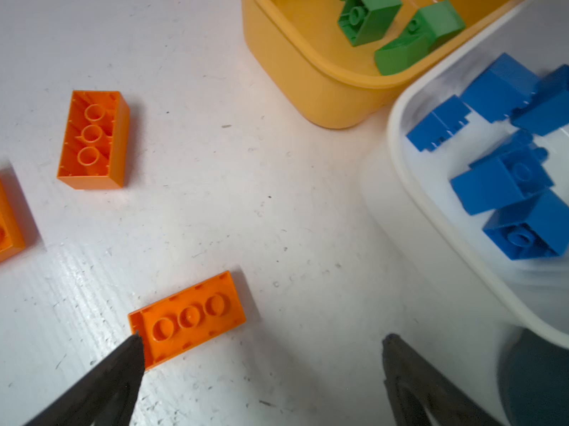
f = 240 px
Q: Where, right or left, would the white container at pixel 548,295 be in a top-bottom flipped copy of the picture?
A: Right
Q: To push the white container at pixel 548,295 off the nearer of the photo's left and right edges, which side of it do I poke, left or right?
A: Left
